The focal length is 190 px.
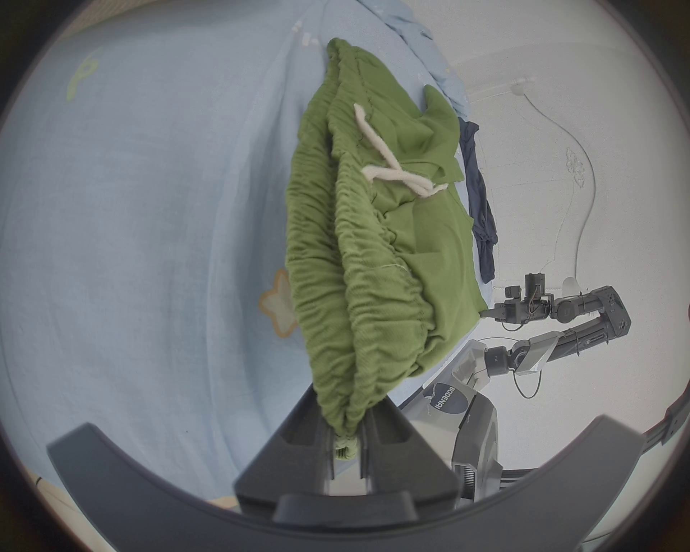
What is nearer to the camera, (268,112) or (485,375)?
(268,112)

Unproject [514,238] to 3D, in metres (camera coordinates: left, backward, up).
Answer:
(-0.857, -0.732, 0.193)

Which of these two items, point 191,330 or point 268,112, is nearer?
point 191,330

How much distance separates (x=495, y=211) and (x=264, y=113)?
1.14 meters

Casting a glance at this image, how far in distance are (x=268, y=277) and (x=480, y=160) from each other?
4.262ft

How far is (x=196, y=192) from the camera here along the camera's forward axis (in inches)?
2.79

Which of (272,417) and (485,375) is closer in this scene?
(272,417)

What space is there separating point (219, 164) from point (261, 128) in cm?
3.8

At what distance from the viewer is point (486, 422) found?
0.19 m

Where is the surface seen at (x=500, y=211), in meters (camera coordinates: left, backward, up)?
(-0.820, -0.779, 0.342)

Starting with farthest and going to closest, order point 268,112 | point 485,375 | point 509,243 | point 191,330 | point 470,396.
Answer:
point 509,243, point 485,375, point 470,396, point 268,112, point 191,330

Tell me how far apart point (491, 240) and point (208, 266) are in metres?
0.70

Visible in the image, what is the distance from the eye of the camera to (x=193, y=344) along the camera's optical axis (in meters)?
0.07

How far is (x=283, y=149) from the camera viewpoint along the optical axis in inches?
4.02

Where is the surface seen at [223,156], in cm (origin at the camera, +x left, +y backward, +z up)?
(6.5, -7.8, 6.4)

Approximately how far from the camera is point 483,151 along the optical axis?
80.8cm

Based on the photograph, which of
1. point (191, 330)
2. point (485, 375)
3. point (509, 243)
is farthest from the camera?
point (509, 243)

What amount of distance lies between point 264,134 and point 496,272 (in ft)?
3.62

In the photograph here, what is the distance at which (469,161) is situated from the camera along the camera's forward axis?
487mm

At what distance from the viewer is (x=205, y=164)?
0.07 metres

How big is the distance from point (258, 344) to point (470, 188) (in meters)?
0.66

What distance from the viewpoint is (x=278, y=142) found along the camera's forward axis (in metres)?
0.10

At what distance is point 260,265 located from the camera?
0.10 metres
